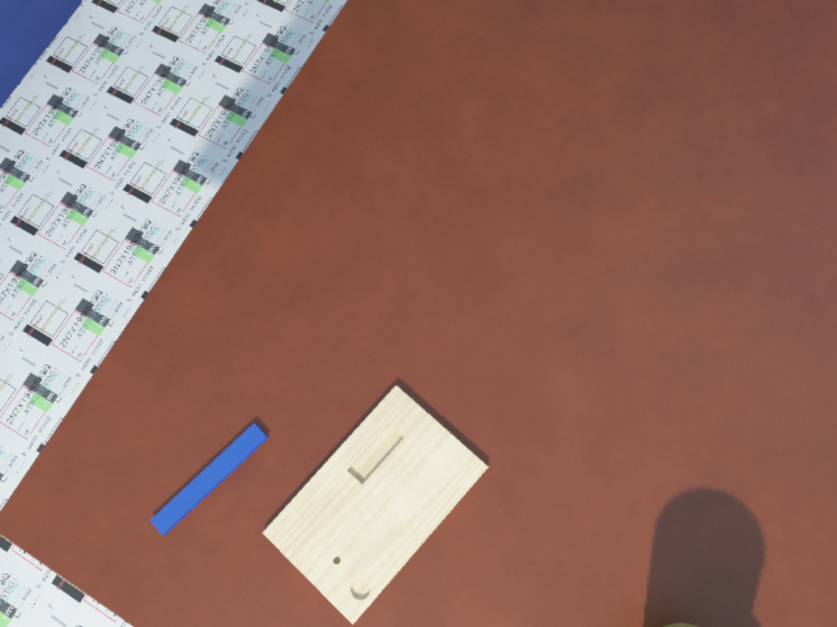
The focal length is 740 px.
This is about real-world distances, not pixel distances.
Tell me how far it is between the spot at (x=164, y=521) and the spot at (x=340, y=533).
approx. 15.6 cm

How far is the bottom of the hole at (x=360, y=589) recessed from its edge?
approx. 0.5 cm

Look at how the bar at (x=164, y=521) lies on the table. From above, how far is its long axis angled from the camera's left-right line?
approx. 44 degrees

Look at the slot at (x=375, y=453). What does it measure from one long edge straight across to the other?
approx. 1.9 cm

